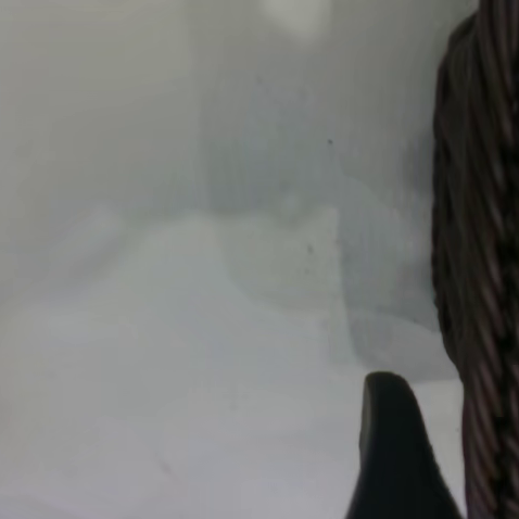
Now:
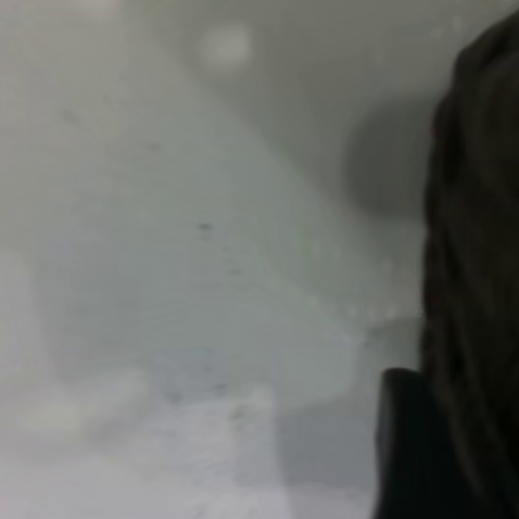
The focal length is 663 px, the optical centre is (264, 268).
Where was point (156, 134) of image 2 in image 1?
[301, 85]
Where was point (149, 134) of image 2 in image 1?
[297, 85]
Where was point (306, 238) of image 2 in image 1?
[387, 147]
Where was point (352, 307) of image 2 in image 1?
[415, 192]
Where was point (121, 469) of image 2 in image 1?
[274, 296]
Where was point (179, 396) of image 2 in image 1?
[309, 249]
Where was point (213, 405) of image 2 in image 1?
[329, 256]
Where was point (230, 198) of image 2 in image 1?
[342, 122]
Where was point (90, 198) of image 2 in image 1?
[263, 124]
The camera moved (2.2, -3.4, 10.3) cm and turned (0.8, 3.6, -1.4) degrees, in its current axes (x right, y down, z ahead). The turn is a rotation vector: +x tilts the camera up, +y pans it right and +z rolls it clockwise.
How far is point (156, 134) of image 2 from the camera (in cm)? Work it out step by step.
In image 1: (301, 85)
Lens distortion: small
With the camera's turn undone = (301, 85) rotated by (-0.8, -3.6, 1.4) degrees = (264, 96)
Parallax in x = 264 - 156 = 108 px
Pixels from centre = 264 - 264 = 0 px
Depth = (focal length * move right - pixels from centre * move ahead) / parallax = (663 * 2.2 - 0 * 10.3) / 108 = (1458.6 - 0) / 108 = 1458.6 / 108 = 13.5 cm
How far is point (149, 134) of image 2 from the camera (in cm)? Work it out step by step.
In image 1: (297, 85)
Lens distortion: small
With the camera's turn undone = (297, 85) rotated by (-0.8, -3.6, 1.4) degrees = (260, 96)
Parallax in x = 260 - 149 = 111 px
Pixels from centre = 260 - 264 = -4 px
Depth = (focal length * move right - pixels from centre * move ahead) / parallax = (663 * 2.2 - (-4) * 10.3) / 111 = (1458.6 - (-41.2)) / 111 = 1499.8 / 111 = 13.5 cm
